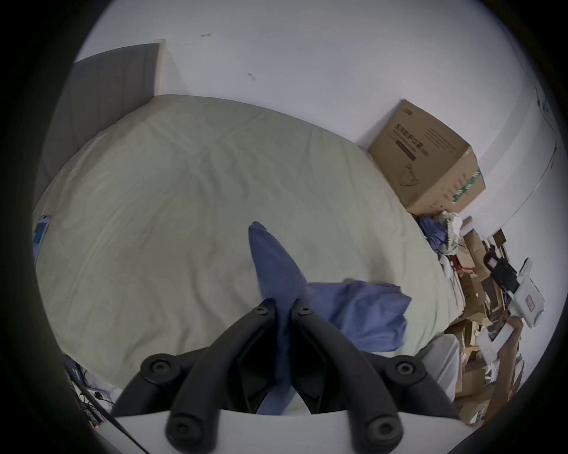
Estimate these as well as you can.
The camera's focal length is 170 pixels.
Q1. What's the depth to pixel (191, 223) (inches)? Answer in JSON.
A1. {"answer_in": 11.6}

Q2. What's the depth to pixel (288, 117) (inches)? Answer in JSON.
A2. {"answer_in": 33.1}

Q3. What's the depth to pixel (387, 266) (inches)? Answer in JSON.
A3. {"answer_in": 16.8}

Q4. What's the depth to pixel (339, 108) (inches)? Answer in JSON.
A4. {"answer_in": 33.4}

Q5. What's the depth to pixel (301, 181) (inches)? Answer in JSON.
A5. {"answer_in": 19.3}

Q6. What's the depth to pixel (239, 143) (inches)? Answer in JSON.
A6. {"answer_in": 19.8}

